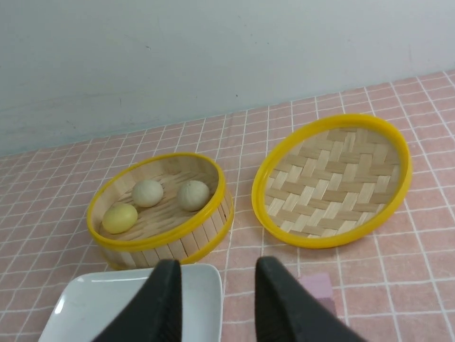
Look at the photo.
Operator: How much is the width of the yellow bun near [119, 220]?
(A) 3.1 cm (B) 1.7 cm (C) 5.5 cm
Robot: C
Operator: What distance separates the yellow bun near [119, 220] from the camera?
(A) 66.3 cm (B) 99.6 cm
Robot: A
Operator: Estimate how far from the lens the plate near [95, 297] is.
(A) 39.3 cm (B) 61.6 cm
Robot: B
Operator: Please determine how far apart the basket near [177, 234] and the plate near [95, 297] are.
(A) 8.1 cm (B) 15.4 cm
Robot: B
